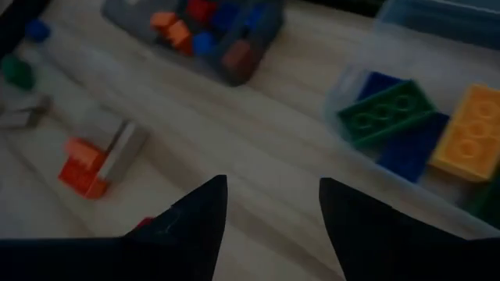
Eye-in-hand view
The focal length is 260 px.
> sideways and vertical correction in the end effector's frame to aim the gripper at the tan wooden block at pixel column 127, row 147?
Aligning the claw with the tan wooden block at pixel column 127, row 147 in the end effector's frame takes 164 mm to the left and 61 mm down.
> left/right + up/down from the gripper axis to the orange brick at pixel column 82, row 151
To center the orange brick at pixel column 82, row 151 on the tool axis, the gripper moves 225 mm to the left and 68 mm down.
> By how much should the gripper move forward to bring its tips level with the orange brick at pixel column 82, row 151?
For the fingertips to be even with the orange brick at pixel column 82, row 151, the arm must advance 197 mm.
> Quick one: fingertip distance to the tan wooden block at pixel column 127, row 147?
The separation between the fingertips and the tan wooden block at pixel column 127, row 147 measures 261 mm.
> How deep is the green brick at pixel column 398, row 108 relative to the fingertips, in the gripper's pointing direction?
The forward distance from the fingertips along the tool axis to the green brick at pixel column 398, row 108 is 94 mm.
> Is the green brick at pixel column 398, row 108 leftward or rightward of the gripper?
With the gripper as reference, the green brick at pixel column 398, row 108 sits to the right.
